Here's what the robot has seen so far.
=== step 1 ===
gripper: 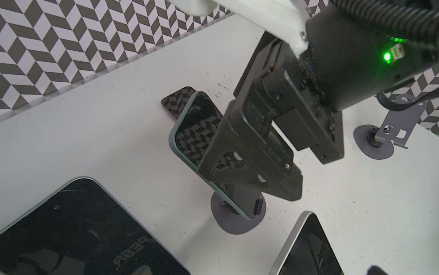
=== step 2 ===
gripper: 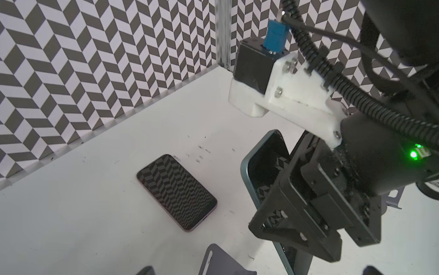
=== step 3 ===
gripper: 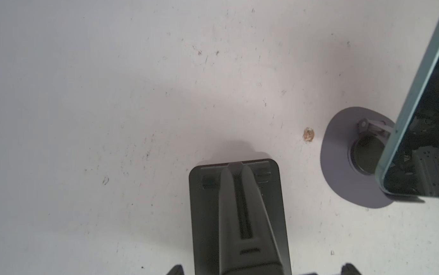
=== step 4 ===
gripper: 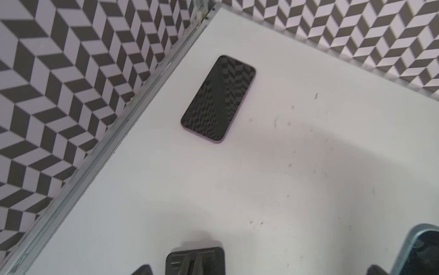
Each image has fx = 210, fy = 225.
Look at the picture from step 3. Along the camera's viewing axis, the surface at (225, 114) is 0.184 m out.
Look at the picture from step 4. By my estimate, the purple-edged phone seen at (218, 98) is 0.355 m from the camera.
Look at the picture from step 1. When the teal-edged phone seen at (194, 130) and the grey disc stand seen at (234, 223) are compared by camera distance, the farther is the grey disc stand.
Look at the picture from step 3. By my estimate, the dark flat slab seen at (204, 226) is 0.156 m from the camera.
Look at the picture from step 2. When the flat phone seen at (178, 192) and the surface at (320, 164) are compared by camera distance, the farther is the flat phone seen at (178, 192).
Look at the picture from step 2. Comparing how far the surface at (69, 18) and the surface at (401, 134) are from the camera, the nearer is the surface at (401, 134).
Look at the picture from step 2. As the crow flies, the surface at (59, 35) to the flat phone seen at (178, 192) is 0.303 m.
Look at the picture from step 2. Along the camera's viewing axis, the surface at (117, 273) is 0.315 m out.
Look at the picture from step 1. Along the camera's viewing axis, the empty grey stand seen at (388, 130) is 0.349 m out.
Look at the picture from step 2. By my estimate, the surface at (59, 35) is 0.405 m from the camera.
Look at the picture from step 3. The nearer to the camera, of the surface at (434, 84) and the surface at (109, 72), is the surface at (434, 84).
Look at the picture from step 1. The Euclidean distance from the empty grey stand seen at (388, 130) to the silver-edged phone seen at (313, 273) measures 0.313 m.
